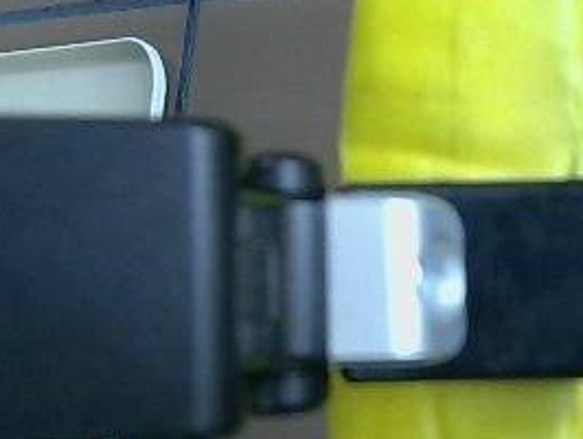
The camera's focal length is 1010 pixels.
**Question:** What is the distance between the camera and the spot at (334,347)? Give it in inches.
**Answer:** Roughly 4 in.

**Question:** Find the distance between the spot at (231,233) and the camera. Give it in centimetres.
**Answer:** Looks like 9 cm.

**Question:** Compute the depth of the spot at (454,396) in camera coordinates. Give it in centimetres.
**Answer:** 11 cm or so.

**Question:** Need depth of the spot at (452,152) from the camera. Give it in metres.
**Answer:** About 0.11 m.

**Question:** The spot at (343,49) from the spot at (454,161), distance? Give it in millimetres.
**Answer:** It's about 424 mm.

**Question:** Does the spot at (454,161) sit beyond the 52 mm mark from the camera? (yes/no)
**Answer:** yes

